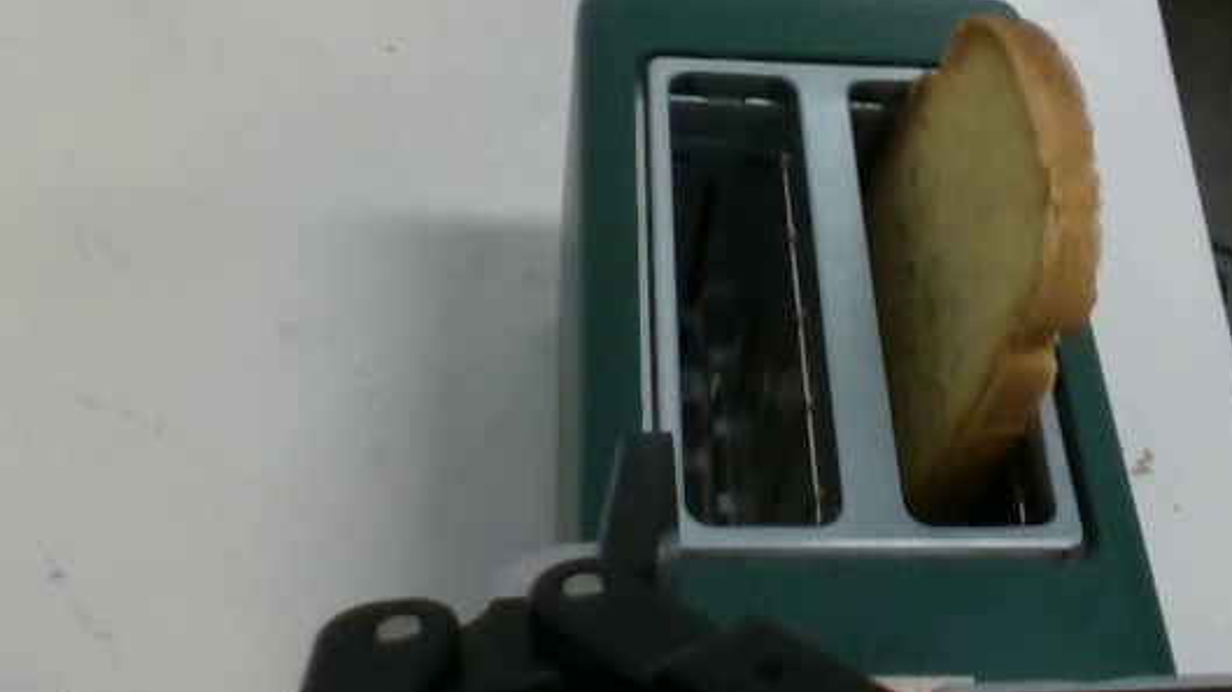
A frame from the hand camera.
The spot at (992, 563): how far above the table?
approx. 169 mm
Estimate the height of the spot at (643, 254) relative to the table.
approx. 162 mm
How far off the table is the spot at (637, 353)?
approx. 164 mm
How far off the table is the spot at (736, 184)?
approx. 124 mm
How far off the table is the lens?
approx. 448 mm
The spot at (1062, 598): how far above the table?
approx. 169 mm
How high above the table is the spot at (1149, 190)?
approx. 0 mm
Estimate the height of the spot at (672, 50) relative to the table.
approx. 168 mm
